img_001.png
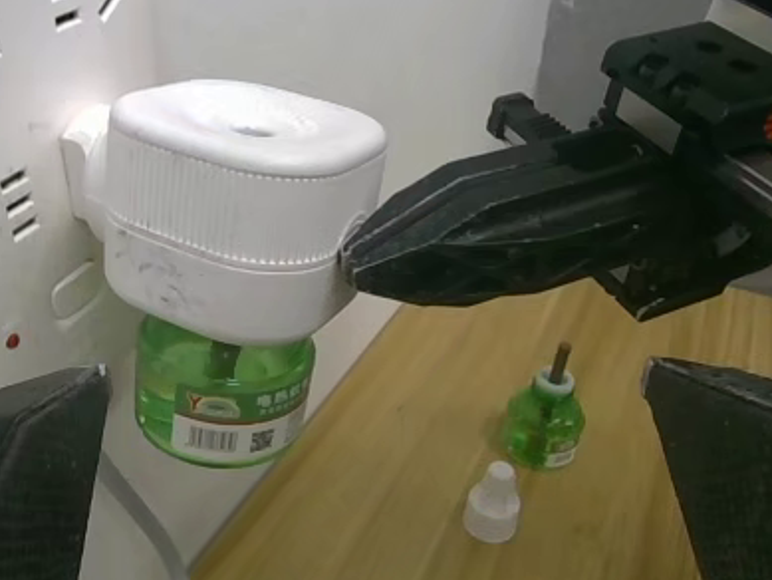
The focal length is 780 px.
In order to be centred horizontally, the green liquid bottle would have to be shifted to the right.
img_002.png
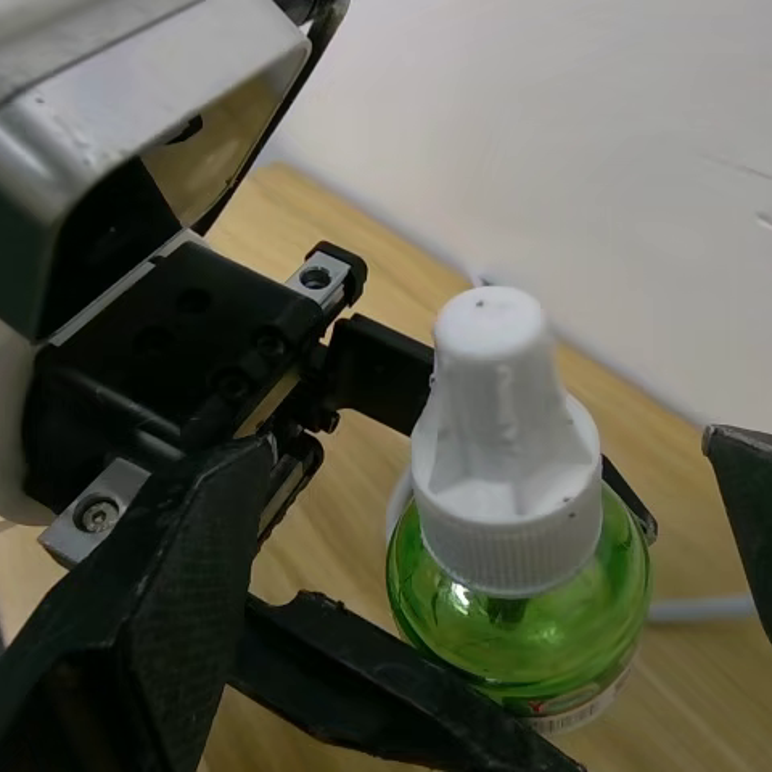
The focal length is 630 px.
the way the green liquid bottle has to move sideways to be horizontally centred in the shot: left.
